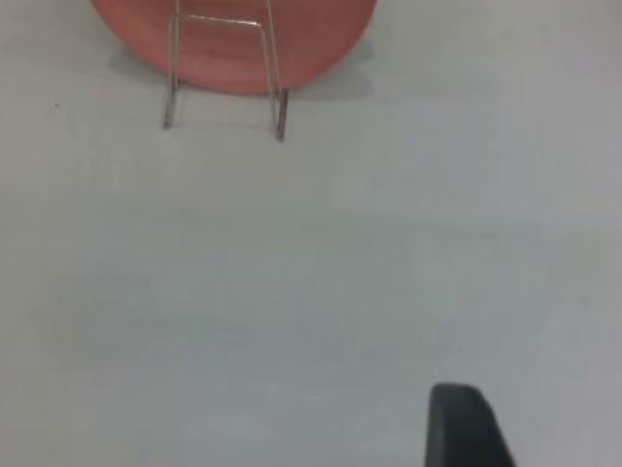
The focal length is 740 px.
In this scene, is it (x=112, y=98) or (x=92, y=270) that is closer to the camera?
(x=92, y=270)

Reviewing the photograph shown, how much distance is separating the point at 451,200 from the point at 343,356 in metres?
0.145

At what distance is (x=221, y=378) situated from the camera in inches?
17.62

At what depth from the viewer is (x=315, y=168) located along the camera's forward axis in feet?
1.762

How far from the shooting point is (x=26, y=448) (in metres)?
0.417

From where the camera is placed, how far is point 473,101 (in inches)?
22.87

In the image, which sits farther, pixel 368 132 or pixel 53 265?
pixel 368 132

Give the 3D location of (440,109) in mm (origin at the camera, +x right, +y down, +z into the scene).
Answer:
(98, -95, 574)

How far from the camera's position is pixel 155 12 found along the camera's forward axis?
1.778ft

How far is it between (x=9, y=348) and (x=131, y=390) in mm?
81

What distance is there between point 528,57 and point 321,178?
208 mm

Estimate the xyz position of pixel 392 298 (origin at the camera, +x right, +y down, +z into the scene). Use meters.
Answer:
(0.053, 0.042, 0.486)

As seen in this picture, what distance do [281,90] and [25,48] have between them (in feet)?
0.671

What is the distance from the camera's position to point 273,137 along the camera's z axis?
550 mm

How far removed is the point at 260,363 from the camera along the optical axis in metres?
0.455

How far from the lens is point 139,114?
1.812 ft

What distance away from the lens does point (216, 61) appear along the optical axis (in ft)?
1.829

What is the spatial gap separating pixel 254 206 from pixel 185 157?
65 mm

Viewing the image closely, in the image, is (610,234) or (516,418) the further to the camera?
(610,234)

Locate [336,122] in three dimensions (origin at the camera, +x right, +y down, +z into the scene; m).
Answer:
(0.019, -0.083, 0.561)

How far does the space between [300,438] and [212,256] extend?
13.5 centimetres
